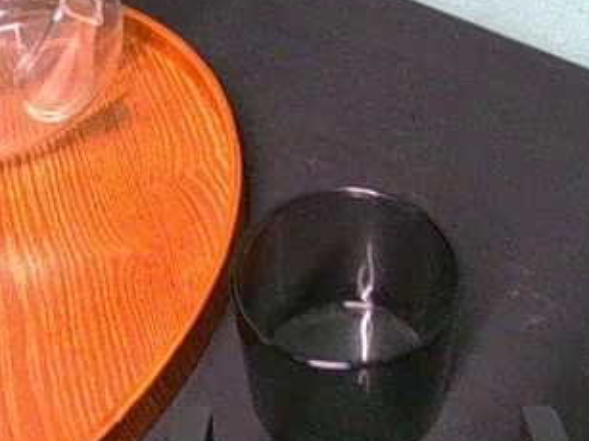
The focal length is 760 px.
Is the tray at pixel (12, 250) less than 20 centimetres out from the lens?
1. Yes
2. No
2
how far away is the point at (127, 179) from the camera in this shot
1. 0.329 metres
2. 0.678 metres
1
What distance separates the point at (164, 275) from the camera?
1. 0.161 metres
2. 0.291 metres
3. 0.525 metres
2
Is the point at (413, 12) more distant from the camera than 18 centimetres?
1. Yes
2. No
1
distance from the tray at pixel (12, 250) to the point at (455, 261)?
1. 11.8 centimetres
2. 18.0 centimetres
2
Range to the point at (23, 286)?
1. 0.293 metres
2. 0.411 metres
1
